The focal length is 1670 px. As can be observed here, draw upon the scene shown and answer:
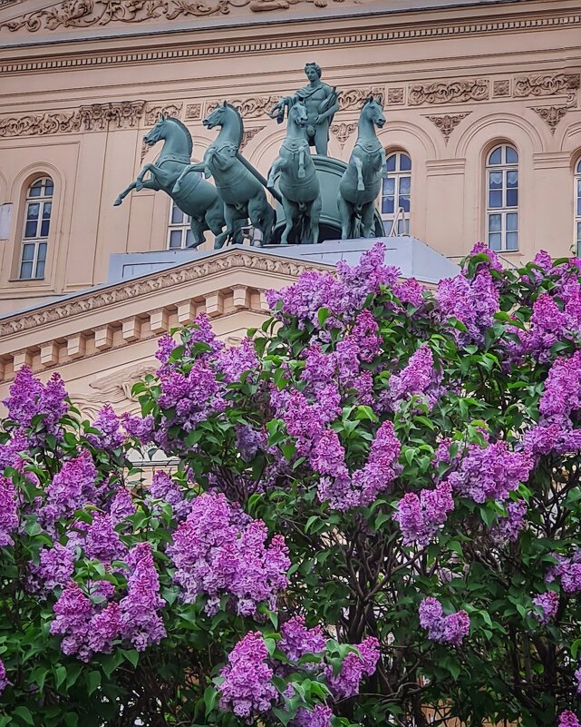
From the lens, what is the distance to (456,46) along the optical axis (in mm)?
35938

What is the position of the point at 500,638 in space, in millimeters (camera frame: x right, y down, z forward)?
(1454, 1899, 11539)

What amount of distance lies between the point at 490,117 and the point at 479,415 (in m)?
24.3

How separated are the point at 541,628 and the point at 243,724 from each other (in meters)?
2.62

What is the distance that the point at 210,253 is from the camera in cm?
2697

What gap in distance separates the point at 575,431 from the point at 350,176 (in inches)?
694

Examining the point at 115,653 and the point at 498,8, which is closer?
the point at 115,653

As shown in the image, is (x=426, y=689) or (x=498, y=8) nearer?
(x=426, y=689)

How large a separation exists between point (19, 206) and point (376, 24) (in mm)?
8986

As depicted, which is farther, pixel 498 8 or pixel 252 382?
pixel 498 8

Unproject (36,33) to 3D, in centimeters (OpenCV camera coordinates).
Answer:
(-581, -756, 3822)

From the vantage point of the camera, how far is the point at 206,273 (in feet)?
88.3

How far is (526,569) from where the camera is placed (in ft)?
36.6

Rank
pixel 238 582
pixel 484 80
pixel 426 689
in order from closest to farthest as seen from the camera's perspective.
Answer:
pixel 238 582
pixel 426 689
pixel 484 80

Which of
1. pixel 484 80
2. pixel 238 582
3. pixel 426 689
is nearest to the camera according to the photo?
pixel 238 582

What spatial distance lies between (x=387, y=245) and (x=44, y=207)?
497 inches

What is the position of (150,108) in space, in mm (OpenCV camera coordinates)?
(-3172, -5751, 37688)

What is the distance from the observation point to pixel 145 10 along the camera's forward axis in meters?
37.9

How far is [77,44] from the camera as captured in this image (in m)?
37.9

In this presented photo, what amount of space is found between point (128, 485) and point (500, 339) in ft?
10.6

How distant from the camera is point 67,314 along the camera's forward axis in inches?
1069

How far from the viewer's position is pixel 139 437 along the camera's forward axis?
1220 cm

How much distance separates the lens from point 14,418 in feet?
38.8
